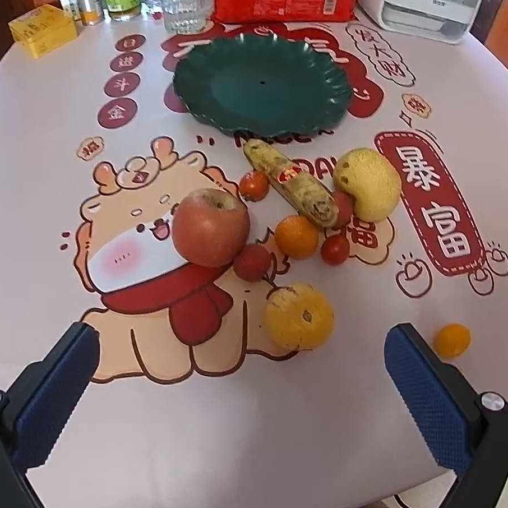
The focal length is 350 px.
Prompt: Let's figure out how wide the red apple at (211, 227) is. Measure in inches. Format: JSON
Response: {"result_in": 2.5}

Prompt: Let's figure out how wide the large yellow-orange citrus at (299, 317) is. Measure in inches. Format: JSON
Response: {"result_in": 2.1}

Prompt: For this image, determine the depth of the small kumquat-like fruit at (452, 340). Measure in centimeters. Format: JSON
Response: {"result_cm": 25.4}

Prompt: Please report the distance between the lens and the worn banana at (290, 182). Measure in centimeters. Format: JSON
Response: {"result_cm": 31.7}

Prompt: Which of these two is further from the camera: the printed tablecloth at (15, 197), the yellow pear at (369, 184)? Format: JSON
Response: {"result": "printed tablecloth"}

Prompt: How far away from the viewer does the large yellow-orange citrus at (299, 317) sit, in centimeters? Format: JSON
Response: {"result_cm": 24.2}

